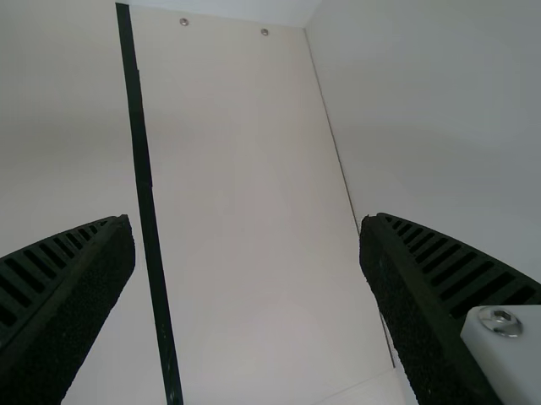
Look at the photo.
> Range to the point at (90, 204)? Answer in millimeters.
Its depth is about 395 mm.
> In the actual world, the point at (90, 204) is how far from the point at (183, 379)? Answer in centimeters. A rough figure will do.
23 cm
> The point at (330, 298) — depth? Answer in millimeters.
Roughly 479 mm from the viewpoint.
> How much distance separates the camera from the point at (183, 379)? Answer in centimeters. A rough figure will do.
The depth is 38 cm.
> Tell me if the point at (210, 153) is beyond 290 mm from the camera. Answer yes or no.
Yes.
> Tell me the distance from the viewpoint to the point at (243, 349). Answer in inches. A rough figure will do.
16 in.
